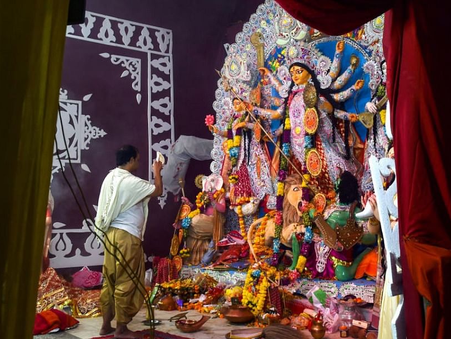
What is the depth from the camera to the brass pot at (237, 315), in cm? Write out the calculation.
Opposite edges: (223, 315), (254, 315)
Physical span parallel to the image plane ≈ 30.8 cm
Span in the image = 254 - 223 = 31 px
Focal length ≈ 500 px
Depth = focal length · physical span / span in the image = 500 · 30.8 / 31 = 496.8 cm
